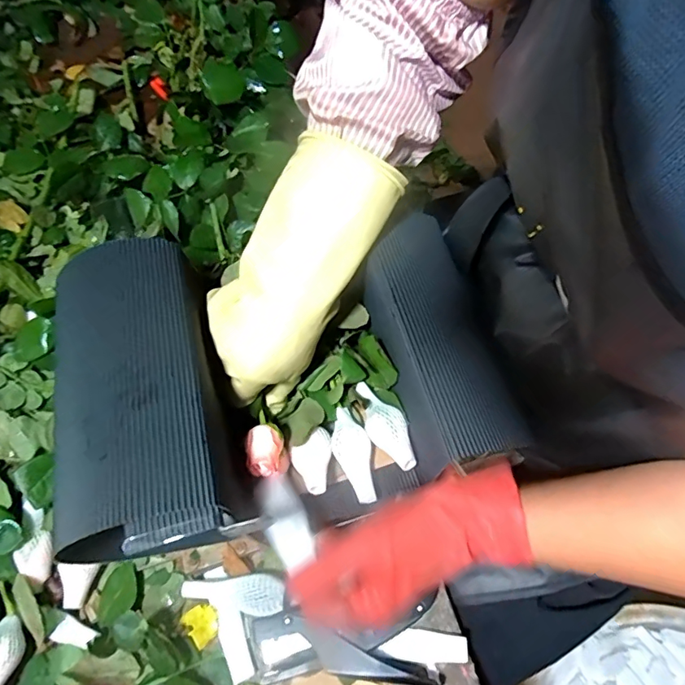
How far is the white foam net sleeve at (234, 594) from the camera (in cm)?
41.3
